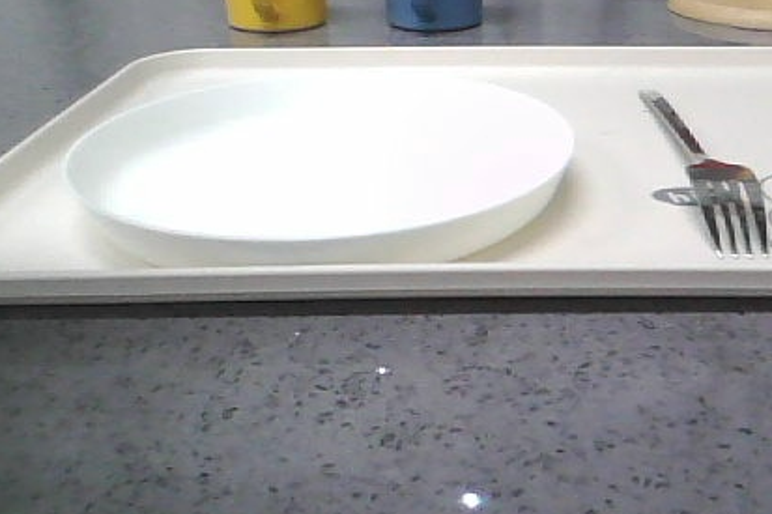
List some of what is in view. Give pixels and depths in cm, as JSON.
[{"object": "white round plate", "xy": [152, 174], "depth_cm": 36.4}]
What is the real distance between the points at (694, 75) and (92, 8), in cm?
61.0
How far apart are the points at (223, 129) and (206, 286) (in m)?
0.155
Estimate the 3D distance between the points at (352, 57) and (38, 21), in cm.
42.9
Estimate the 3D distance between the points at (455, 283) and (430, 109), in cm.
17.3
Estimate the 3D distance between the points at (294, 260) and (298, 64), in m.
0.265
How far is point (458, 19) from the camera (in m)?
0.614
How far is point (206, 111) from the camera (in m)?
0.400
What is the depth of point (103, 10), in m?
0.853
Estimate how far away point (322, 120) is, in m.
0.424
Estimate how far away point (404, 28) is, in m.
0.617
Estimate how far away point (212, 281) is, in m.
0.264
